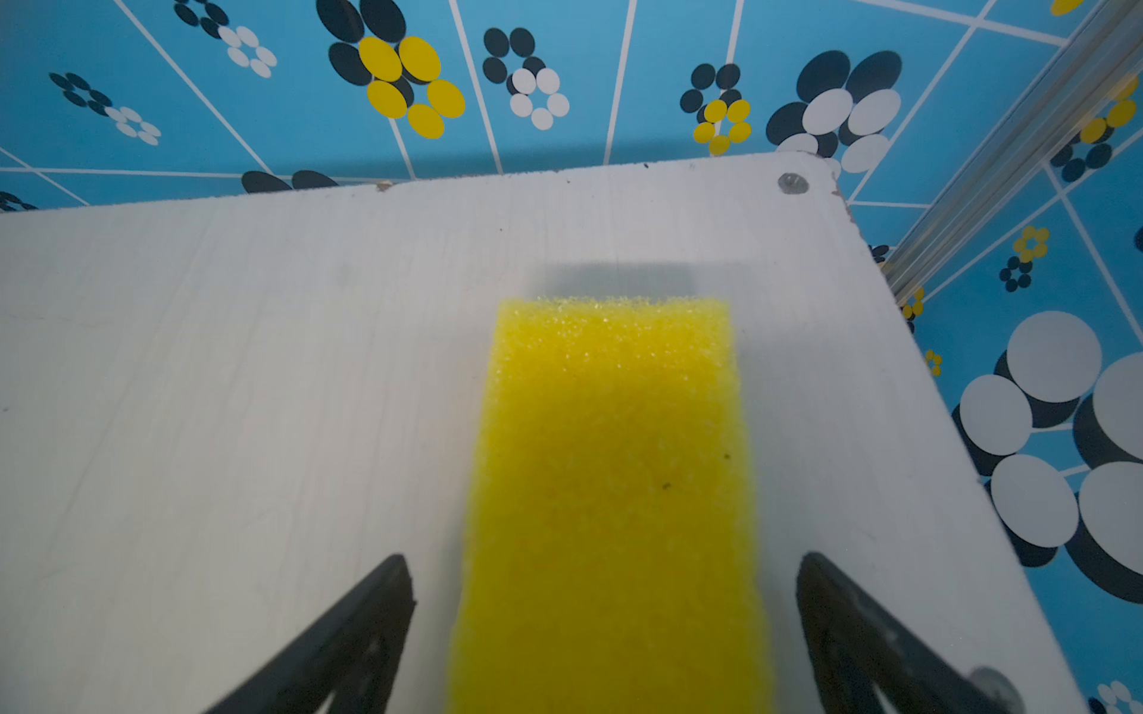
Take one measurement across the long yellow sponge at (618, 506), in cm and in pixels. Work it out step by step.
Actual size ≈ 6.6 cm
Opposite edges: (468, 506), (754, 506)
Size in the image = 754 - 468 = 286 px
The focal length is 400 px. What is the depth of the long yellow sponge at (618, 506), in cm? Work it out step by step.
Depth = focal length · actual size / size in the image = 400 · 6.6 / 286 = 9.2 cm
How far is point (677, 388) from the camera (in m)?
0.105
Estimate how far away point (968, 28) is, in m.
0.310
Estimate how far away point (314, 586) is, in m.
0.105
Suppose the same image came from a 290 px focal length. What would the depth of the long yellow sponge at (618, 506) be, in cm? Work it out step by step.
Depth = focal length · actual size / size in the image = 290 · 6.6 / 286 = 6.7 cm
